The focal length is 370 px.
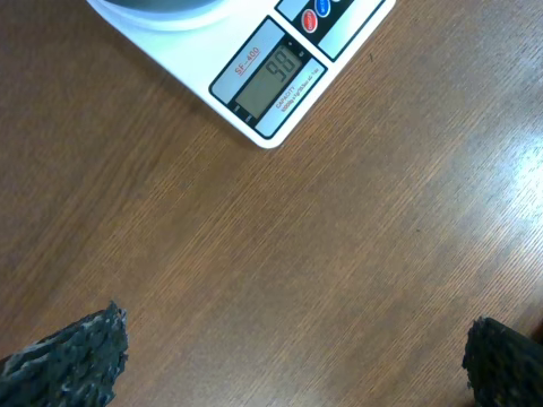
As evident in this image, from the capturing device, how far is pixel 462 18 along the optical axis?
0.27 meters

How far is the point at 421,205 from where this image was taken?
276 mm

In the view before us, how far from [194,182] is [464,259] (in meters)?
0.22

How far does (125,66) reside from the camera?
0.28m

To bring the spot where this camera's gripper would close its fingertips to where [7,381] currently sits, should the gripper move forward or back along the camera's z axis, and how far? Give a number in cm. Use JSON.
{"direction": "back", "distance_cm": 3.1}

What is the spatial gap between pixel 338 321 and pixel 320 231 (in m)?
0.07

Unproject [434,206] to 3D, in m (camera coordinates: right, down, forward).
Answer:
(0.127, 0.002, 0.275)

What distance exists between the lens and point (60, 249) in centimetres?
28.8

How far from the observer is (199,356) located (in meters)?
0.29

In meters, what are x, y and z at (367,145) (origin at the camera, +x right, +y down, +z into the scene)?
(0.073, -0.045, 0.276)

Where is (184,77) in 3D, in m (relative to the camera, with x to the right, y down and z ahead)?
(-0.059, -0.087, 0.259)

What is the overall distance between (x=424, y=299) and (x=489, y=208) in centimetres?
8.7

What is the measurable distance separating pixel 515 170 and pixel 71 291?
35.4cm

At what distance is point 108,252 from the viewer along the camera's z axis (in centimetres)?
28.7

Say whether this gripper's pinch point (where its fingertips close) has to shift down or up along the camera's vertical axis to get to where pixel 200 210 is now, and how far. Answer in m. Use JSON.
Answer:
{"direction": "up", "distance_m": 0.028}

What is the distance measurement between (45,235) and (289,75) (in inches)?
8.52

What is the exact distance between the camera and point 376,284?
0.28m

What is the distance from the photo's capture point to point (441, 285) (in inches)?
10.89

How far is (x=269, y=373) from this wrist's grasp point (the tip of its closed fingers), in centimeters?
21.3

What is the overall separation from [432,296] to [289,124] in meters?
0.17

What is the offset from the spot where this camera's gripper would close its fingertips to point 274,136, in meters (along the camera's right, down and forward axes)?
(-0.005, -0.082, 0.169)

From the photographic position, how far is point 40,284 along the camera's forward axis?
0.29 meters
